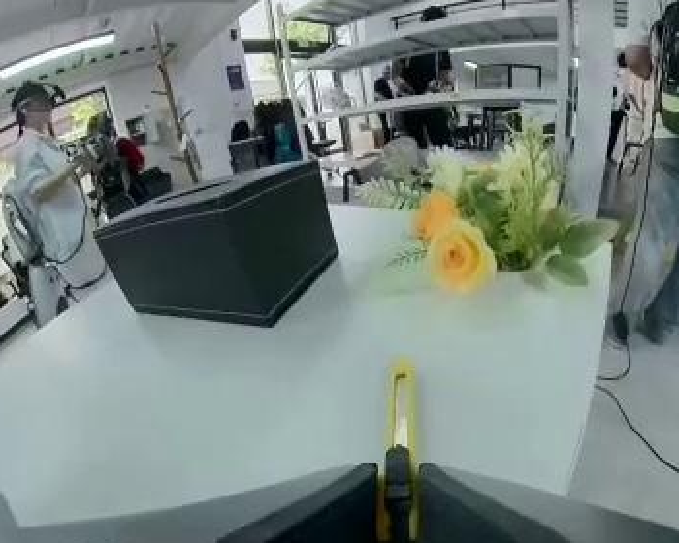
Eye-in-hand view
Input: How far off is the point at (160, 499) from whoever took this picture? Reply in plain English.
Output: The camera sees the point at (160, 499) at a depth of 10.8 cm.
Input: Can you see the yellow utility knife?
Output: Yes
